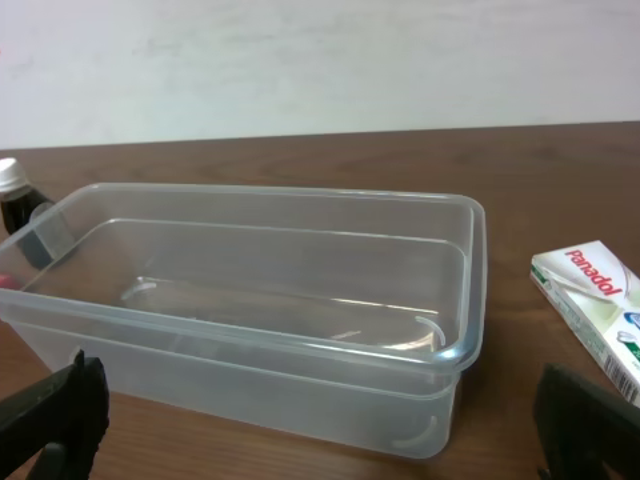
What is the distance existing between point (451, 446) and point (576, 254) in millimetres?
168

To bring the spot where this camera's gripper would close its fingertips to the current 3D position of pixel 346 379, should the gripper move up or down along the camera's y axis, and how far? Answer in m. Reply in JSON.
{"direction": "down", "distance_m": 0.030}

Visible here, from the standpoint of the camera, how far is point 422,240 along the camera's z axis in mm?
280

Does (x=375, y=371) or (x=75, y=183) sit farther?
(x=75, y=183)

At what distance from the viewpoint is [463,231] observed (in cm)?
25.8

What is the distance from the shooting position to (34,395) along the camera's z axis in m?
0.07

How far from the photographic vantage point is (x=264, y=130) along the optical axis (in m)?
0.64

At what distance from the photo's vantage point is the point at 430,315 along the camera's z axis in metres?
0.32

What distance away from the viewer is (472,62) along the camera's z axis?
51.3 centimetres

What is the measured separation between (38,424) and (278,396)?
169mm

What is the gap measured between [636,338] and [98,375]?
27.8 cm

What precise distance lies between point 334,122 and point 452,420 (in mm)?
449

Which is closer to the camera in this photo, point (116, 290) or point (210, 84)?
point (116, 290)

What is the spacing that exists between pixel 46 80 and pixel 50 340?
585 mm

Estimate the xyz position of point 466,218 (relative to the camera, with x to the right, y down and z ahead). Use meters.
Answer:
(0.085, -0.013, 0.252)

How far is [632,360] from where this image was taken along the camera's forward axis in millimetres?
238

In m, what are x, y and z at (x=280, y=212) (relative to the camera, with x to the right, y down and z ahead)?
(-0.028, -0.019, 0.307)

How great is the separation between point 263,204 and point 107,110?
51.6cm

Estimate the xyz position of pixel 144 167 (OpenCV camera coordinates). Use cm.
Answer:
(-25.0, -10.4, 61.6)

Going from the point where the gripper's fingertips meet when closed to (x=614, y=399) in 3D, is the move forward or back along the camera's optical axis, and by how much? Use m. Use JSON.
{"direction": "back", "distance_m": 0.019}

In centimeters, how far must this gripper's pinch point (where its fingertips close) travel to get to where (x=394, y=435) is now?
15.1

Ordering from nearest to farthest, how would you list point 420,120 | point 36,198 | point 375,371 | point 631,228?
point 375,371
point 631,228
point 36,198
point 420,120

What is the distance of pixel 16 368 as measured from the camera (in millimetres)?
337

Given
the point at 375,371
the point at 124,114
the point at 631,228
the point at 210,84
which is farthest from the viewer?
the point at 124,114

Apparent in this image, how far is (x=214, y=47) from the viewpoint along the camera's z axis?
1.907 ft

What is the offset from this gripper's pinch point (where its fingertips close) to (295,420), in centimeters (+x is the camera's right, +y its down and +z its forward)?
(-1.4, 6.9, 15.2)

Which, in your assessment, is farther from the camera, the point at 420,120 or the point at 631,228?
the point at 420,120
